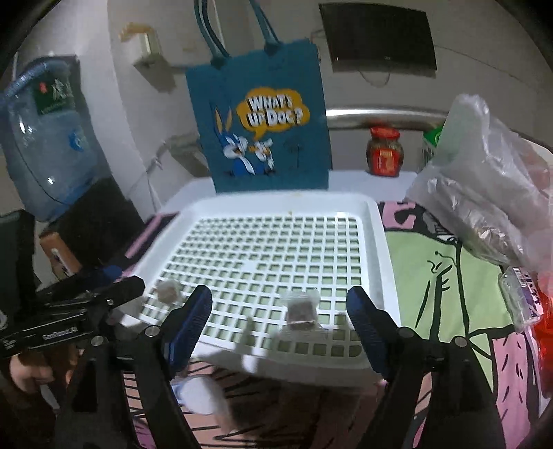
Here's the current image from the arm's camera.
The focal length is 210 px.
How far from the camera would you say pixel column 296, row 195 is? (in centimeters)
~32.2 centimeters
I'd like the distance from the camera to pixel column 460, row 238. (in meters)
~0.219 meters
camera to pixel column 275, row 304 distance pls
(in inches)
~8.1 inches
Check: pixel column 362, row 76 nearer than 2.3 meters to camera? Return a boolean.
true
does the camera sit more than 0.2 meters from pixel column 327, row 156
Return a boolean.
true
